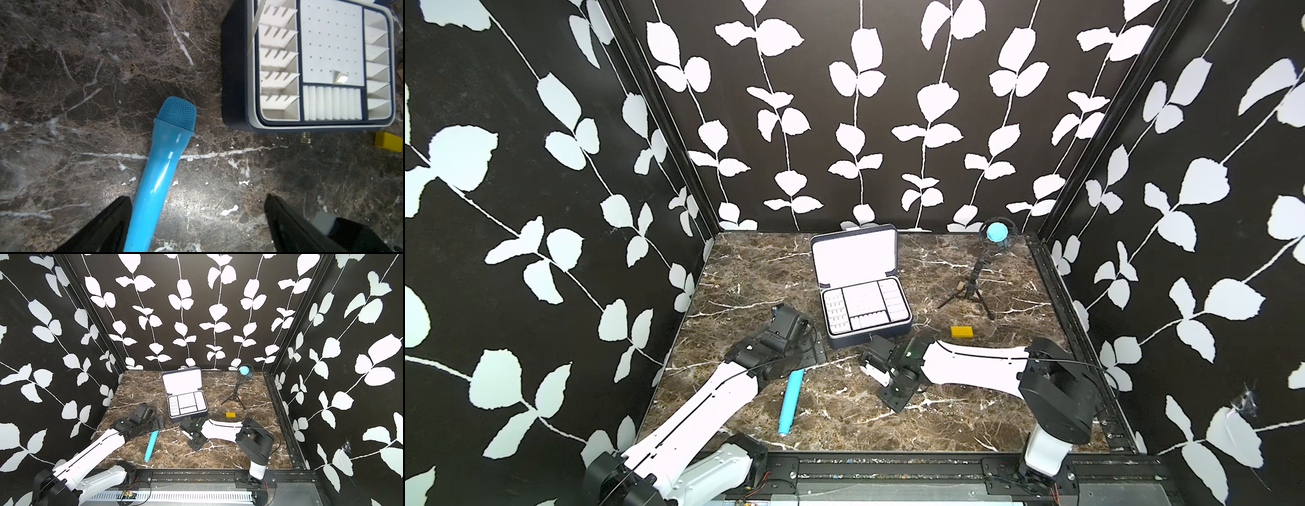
(1) Camera-to-small brass clasp located at (305, 137) range in inches?
Solution: 9.8 inches
(2) Determine whether the small brass clasp located at (305, 137) is positioned to the right of the gripper in the frame. Write 1 for yes and 0 for no.
Solution: 1
